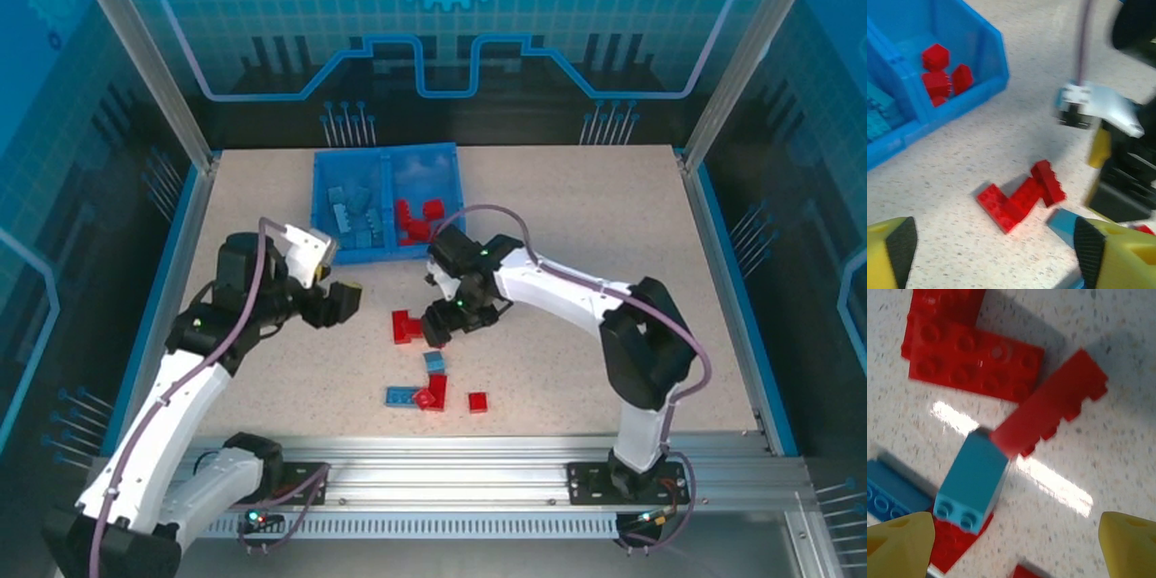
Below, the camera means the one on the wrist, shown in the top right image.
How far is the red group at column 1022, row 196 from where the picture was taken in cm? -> 30.7
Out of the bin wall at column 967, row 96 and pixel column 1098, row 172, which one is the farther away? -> bin wall at column 967, row 96
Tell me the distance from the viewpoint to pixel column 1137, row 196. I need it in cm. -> 21.5
